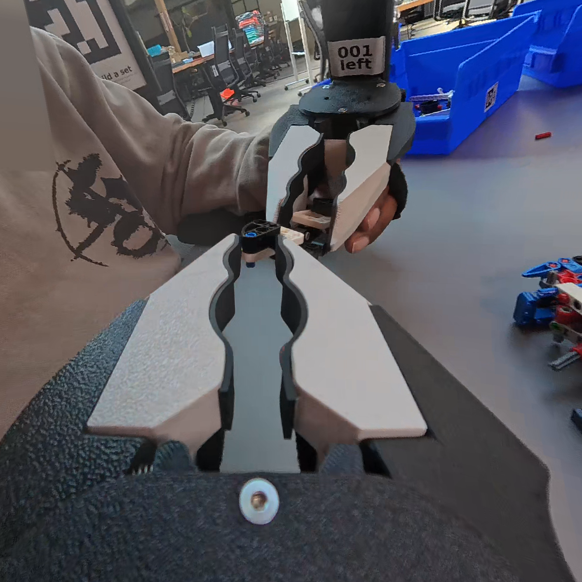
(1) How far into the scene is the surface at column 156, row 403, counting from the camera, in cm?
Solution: roughly 6.7 centimeters
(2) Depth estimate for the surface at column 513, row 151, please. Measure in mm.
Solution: roughly 401 millimeters
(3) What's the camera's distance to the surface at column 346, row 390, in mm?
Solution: roughly 74 millimeters
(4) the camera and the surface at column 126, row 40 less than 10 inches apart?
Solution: no
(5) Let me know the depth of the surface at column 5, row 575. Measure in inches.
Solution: roughly 1.6 inches
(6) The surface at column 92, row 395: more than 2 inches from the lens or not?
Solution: yes
